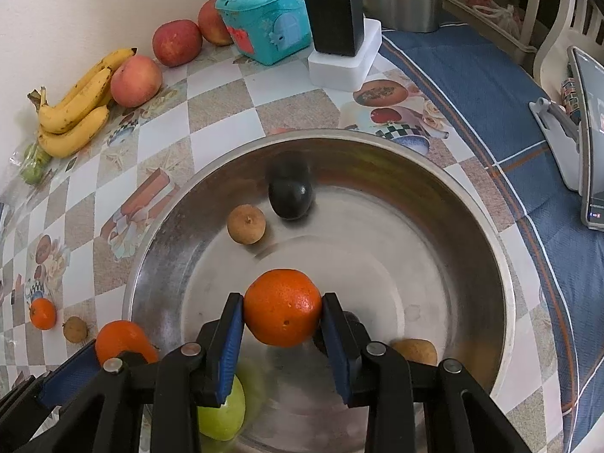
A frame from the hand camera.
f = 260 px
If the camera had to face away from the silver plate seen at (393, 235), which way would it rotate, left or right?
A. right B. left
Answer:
B.
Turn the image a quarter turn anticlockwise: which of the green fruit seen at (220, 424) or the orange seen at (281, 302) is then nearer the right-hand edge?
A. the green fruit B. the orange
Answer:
A.
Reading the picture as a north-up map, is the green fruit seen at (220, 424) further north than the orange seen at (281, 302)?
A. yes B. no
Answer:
B.
